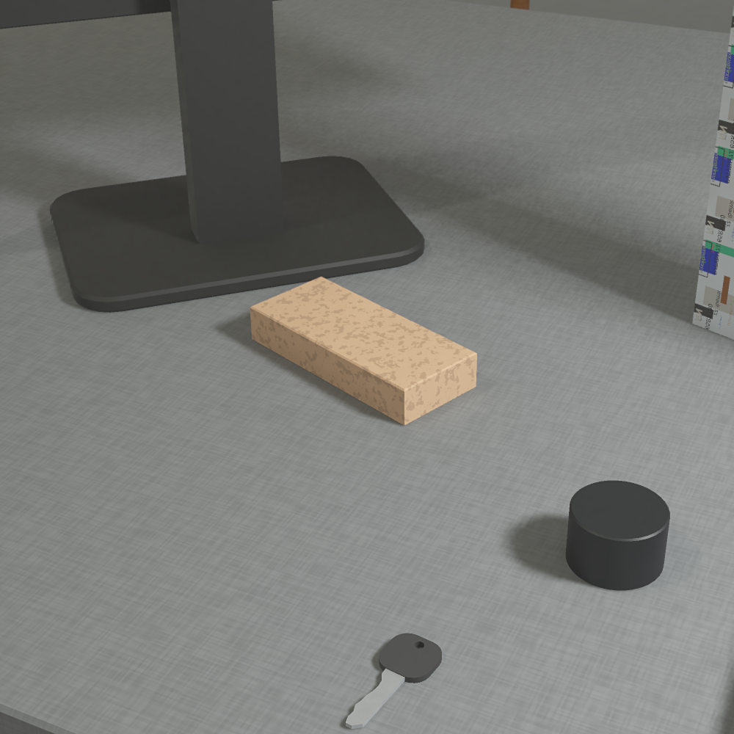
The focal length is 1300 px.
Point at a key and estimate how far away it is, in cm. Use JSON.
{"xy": [397, 671], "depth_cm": 50.2}
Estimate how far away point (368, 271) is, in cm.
79.8
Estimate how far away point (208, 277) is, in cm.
77.4
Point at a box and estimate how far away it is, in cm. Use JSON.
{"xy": [364, 349], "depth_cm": 67.6}
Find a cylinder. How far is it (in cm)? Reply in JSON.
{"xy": [617, 535], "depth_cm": 53.2}
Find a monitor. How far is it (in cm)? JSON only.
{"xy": [225, 179], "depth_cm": 79.7}
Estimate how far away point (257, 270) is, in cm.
78.1
